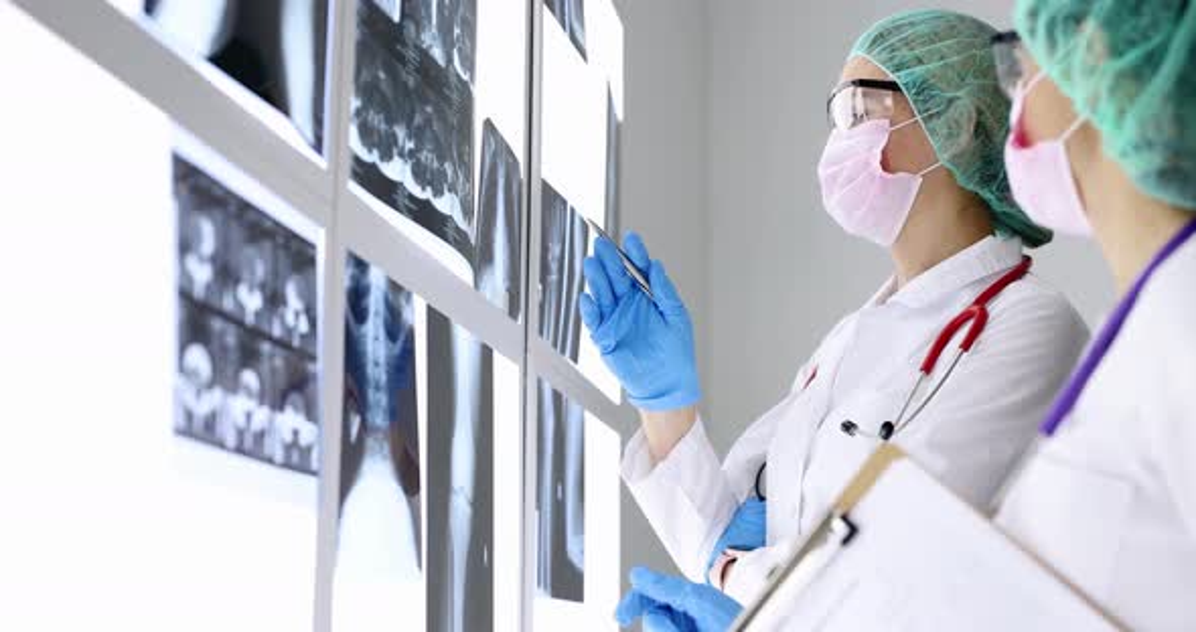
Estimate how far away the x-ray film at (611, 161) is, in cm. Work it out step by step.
Opposite edges: (613, 95), (611, 232)
Physical span ≈ 27.1 cm
Apparent span = √((613 - 611)² + (232 - 95)²) = 137 px
Focal length ≈ 1490 px
Depth = focal length × physical span / apparent span = 1490 × 27.1 / 137 = 294.7 cm
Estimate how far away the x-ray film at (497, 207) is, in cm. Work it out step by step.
Opposite edges: (499, 131), (497, 303)
Physical span ≈ 24.5 cm
Apparent span = √((499 - 497)² + (303 - 131)²) = 172 px
Depth = focal length × physical span / apparent span = 1490 × 24.5 / 172 = 212.2 cm
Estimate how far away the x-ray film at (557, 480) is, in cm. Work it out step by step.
Opposite edges: (561, 395), (560, 599)
Physical span ≈ 33.8 cm
Apparent span = √((561 - 560)² + (599 - 395)²) = 204 px
Depth = focal length × physical span / apparent span = 1490 × 33.8 / 204 = 246.9 cm
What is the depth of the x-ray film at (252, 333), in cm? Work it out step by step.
Opposite edges: (174, 154), (316, 472)
Physical span ≈ 30.3 cm
Apparent span = √((316 - 174)² + (472 - 154)²) = 348 px
Depth = focal length × physical span / apparent span = 1490 × 30.3 / 348 = 129.7 cm
